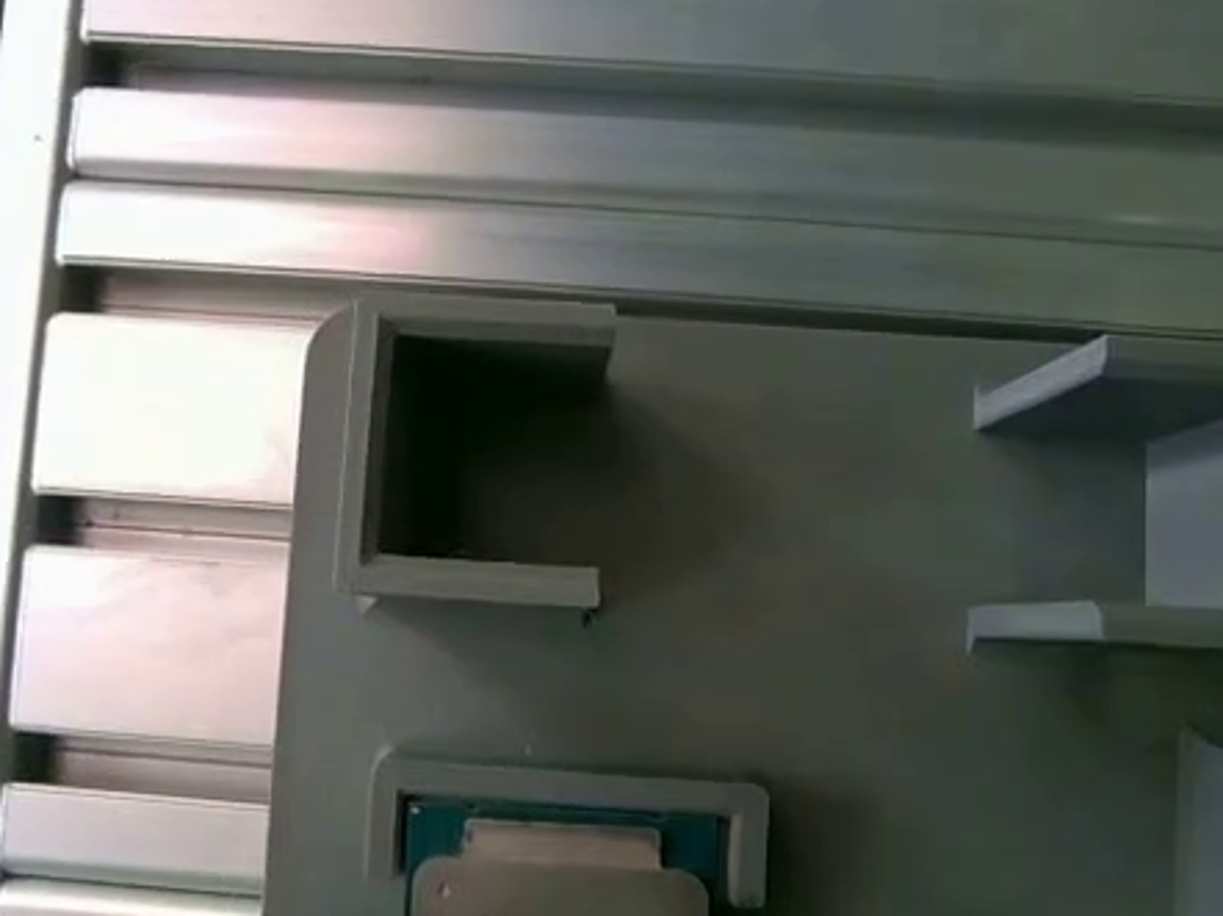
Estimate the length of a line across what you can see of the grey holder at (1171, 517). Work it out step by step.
Actual span ≈ 3.9 cm
Edge pixels: (1168, 645), (1176, 340)
Span in the image = √((1176 - 1168)² + (645 - 340)²) = 305 px
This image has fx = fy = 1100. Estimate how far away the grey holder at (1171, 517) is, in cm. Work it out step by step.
Distance from the camera = focal length · actual span / span in the image = 1100 · 3.9 / 305 = 14.1 cm
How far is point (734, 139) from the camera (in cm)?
18.6
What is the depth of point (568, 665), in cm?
17.3
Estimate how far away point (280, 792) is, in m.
0.173
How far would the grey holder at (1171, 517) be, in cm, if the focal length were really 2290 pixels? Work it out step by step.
Distance from the camera = focal length · actual span / span in the image = 2290 · 3.9 / 305 = 29.3 cm
